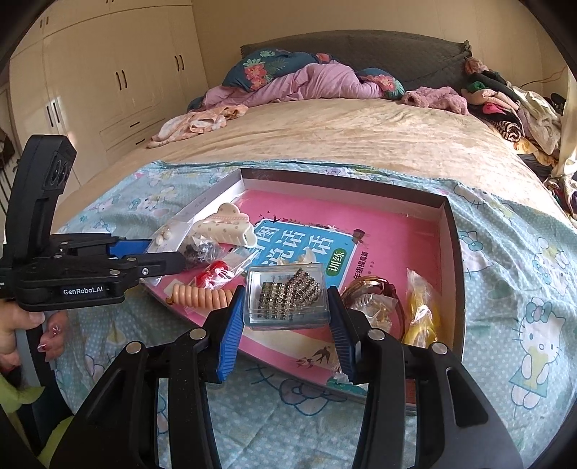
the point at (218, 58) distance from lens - 75.8 inches.
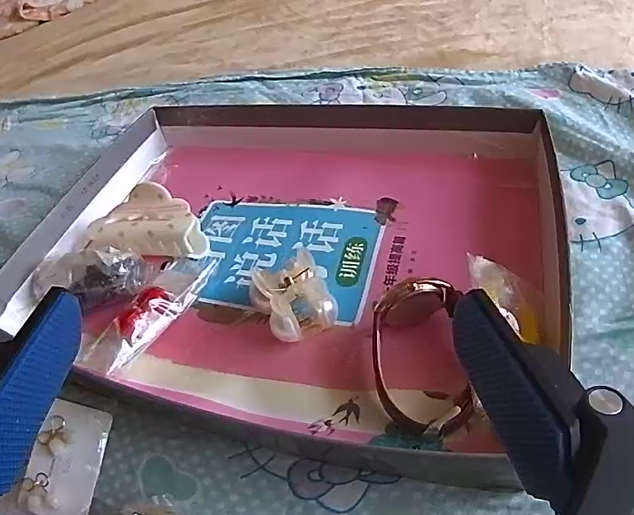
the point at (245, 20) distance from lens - 22.5 inches.
